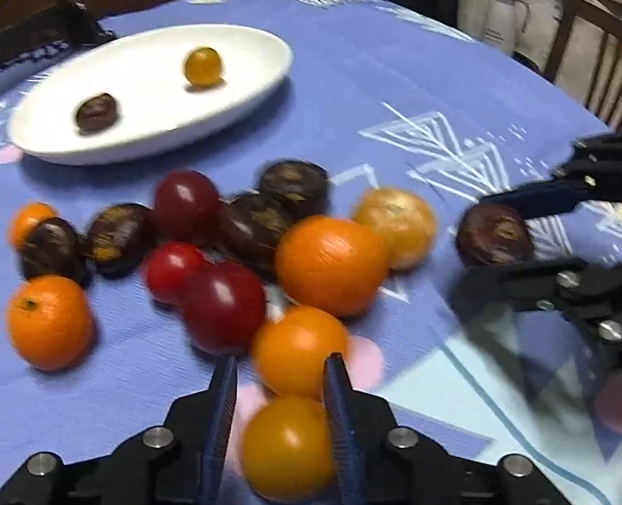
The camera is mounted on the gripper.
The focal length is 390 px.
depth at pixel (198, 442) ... 76mm.
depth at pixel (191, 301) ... 141mm.
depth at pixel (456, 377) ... 153mm.
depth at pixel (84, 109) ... 255mm.
